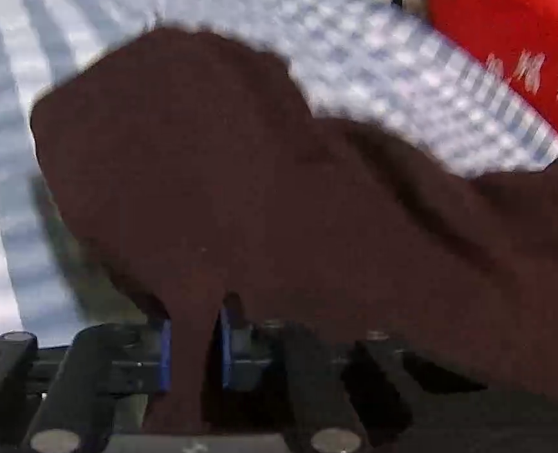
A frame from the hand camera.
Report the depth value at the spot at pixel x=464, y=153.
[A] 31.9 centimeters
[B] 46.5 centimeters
B
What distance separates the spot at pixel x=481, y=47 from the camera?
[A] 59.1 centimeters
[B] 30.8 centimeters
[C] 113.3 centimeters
A
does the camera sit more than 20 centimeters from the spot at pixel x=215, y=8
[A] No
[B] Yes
B
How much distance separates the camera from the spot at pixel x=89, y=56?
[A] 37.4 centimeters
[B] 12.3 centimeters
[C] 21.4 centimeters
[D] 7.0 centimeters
A
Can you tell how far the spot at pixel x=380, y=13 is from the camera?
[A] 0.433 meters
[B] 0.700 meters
B
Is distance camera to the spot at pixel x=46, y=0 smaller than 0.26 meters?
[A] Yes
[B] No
B
